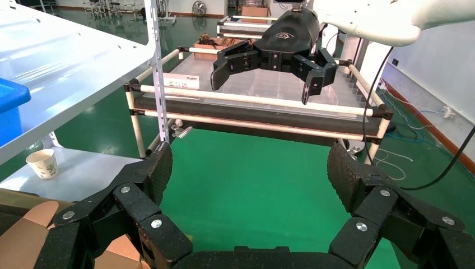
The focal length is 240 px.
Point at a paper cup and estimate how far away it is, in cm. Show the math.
Position in the image: (40, 159)
Opposite edges: (38, 151), (45, 178)
Size in pixels = sqrt((45 - 38)**2 + (178 - 151)**2) = 28 px
Real size ~ 9.4 cm
Depth = focal length * real size / size in pixels = 240 * 9.4 / 28 = 80.6 cm
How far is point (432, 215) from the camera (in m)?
0.093
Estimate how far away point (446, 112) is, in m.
2.207
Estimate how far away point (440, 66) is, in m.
2.363
